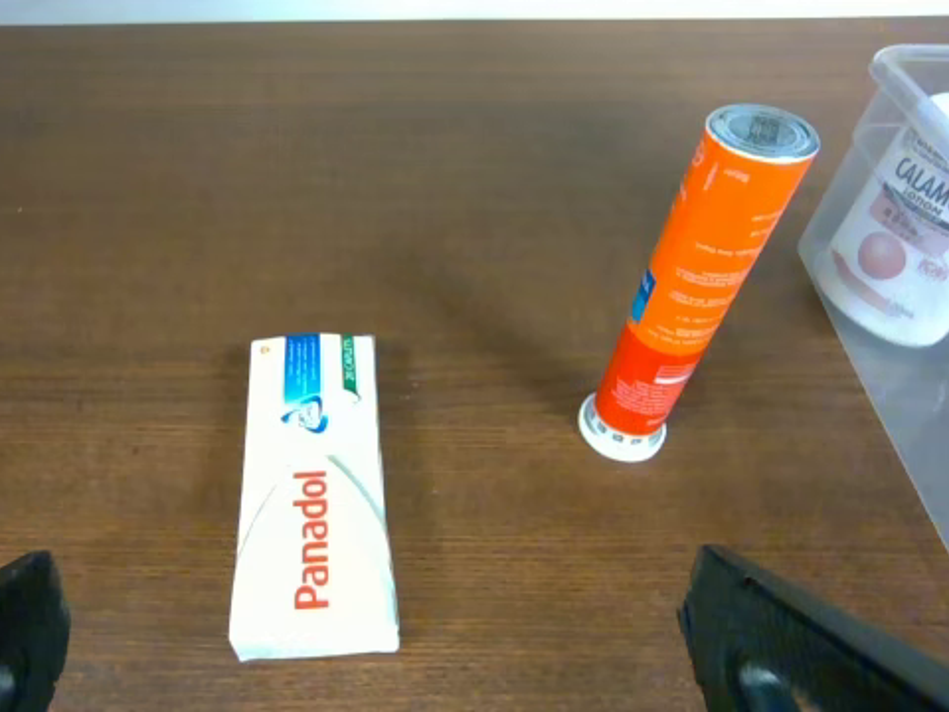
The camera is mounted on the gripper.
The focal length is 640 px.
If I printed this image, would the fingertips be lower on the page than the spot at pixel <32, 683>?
no
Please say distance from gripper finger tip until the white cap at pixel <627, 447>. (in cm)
19.1 centimeters
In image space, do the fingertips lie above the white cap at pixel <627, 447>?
no
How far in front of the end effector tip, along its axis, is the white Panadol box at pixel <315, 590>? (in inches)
3.0 inches
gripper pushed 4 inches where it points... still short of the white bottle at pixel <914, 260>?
yes
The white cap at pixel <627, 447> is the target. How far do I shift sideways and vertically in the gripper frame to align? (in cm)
right 9.9 centimeters; down 7.4 centimeters
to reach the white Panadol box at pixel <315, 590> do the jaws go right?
no
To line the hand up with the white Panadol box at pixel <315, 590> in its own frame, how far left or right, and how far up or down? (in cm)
left 2.0 centimeters; down 8.0 centimeters
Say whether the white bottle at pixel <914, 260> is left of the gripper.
no
